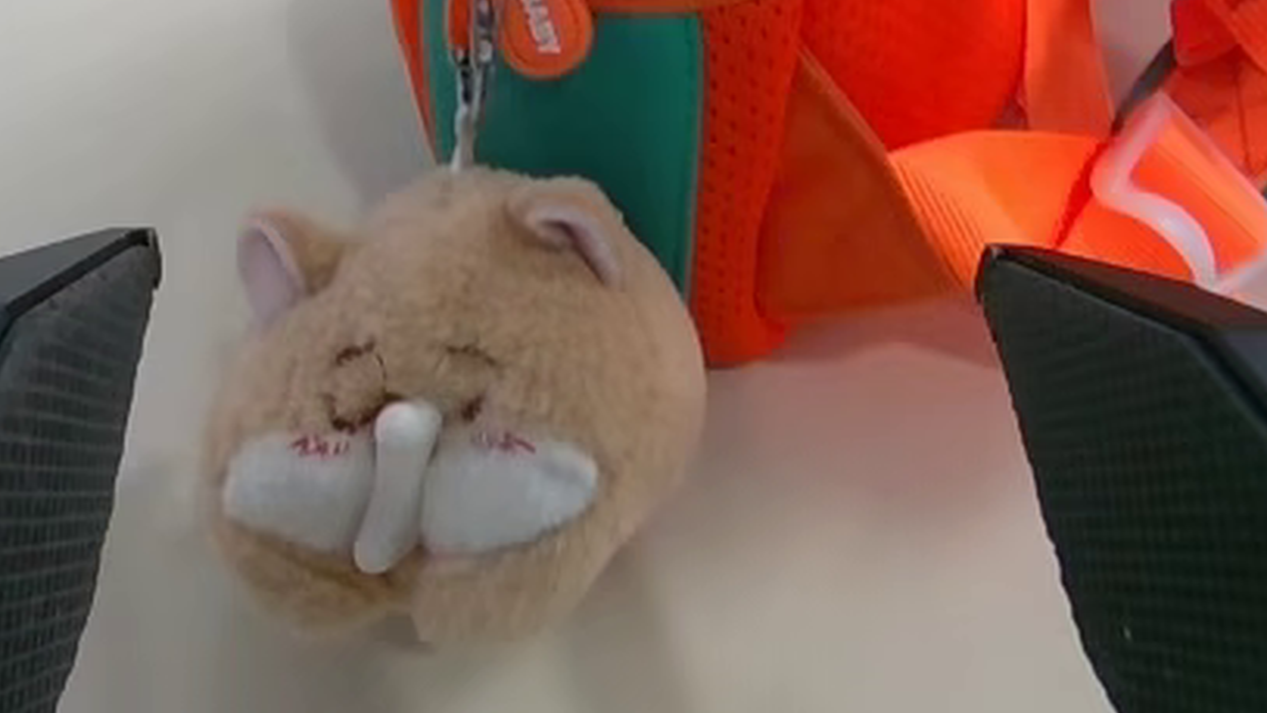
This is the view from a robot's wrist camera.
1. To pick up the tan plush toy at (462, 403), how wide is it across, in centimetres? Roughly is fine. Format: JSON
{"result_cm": 6}
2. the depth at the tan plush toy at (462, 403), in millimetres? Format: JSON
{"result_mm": 142}
